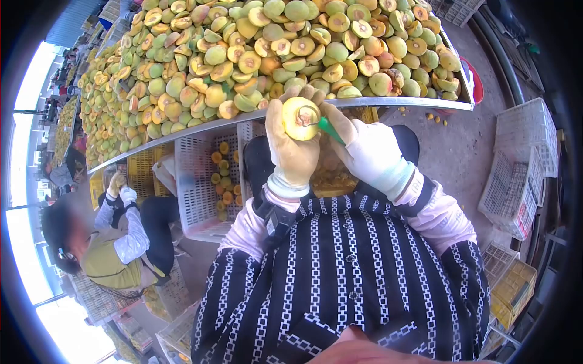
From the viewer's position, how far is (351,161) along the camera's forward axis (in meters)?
0.253

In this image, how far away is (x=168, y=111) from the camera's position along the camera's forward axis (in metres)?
0.479

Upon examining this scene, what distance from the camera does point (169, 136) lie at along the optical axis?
0.547m

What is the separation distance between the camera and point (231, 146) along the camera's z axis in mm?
985

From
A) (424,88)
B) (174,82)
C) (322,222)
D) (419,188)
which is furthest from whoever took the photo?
(174,82)

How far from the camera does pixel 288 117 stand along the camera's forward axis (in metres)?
0.245

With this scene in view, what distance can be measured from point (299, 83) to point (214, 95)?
0.701 feet

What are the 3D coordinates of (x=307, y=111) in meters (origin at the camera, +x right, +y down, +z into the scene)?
(0.027, -0.103, 0.256)

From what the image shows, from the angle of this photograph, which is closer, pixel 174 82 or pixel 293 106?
pixel 293 106

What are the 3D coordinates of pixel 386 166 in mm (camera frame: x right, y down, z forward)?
(131, -21, 226)

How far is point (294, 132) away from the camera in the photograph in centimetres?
25.5

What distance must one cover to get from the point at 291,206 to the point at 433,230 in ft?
0.788

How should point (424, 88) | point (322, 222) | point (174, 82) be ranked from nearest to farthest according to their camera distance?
1. point (322, 222)
2. point (424, 88)
3. point (174, 82)

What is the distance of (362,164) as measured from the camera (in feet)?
0.765

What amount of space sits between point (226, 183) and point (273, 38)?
0.769 meters

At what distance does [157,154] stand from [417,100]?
1.165 meters

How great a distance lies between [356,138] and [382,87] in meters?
0.250

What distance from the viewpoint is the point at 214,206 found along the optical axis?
1004 millimetres

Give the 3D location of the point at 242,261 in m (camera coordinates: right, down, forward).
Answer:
(-0.073, 0.122, 0.265)

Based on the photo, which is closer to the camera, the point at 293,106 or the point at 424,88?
the point at 293,106

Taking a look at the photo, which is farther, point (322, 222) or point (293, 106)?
point (322, 222)

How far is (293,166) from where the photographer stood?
10.23 inches

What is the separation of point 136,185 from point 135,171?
99 millimetres
